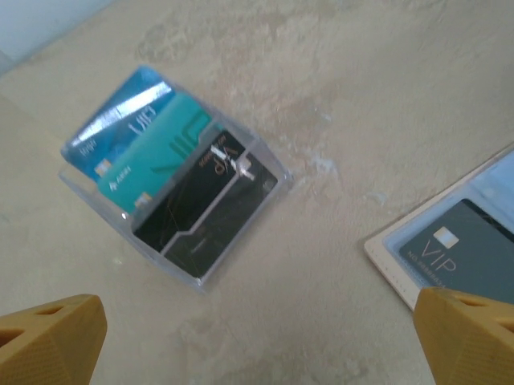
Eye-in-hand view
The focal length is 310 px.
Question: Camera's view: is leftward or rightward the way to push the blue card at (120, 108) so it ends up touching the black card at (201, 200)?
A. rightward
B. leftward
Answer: A. rightward

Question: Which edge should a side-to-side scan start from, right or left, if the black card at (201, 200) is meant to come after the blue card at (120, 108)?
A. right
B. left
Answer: B. left

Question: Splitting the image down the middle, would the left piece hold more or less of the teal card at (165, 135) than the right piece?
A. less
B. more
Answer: B. more

